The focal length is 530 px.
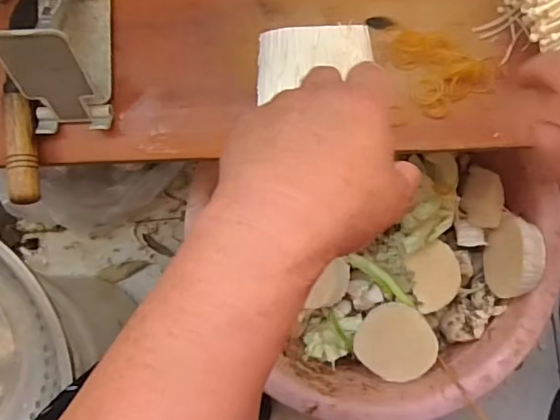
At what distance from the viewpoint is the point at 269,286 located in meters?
0.202

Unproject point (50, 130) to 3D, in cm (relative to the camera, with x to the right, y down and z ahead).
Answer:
(-20.5, -7.2, 48.5)

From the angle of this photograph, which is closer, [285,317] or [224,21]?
[285,317]

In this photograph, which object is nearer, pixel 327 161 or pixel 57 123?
pixel 327 161

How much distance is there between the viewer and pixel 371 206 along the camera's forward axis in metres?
0.230

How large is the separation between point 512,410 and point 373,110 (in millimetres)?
604

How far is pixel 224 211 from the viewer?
21.5 centimetres

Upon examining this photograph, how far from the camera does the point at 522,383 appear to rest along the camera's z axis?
69.2 centimetres

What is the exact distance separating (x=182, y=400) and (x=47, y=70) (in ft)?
1.106

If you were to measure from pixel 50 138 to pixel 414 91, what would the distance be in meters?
0.331

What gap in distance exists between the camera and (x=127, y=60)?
1.599 ft

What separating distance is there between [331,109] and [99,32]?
325mm

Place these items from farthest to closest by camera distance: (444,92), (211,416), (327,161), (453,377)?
(453,377)
(444,92)
(327,161)
(211,416)

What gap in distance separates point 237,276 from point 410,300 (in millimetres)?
425

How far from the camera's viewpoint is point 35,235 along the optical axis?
0.773 meters

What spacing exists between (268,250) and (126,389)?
2.89 inches

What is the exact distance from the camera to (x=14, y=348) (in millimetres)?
538

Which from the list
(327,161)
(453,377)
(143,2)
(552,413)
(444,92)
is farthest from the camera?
(552,413)

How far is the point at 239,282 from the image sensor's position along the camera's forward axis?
0.201 metres

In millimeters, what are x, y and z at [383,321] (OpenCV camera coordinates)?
(114, 123, 578)

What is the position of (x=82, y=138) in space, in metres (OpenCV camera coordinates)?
(-0.180, -0.066, 0.491)

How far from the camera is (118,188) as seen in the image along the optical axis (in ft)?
2.352

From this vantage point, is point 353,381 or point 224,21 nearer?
point 224,21
